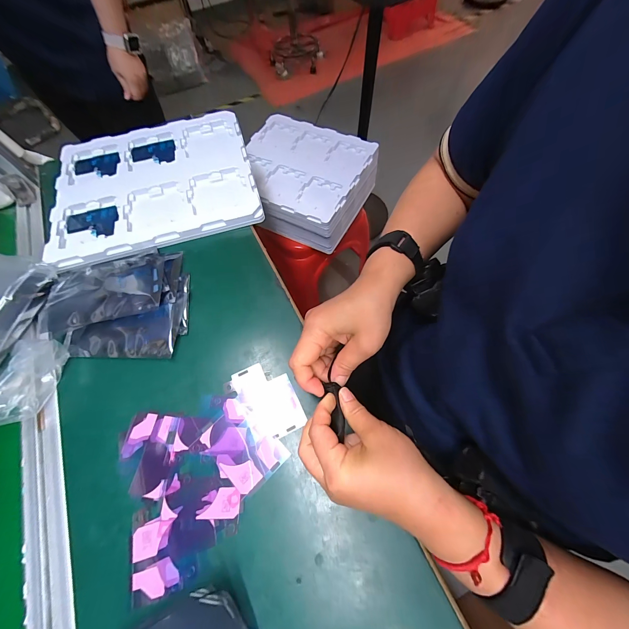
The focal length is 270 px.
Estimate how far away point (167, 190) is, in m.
0.45
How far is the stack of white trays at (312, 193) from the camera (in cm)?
72.0
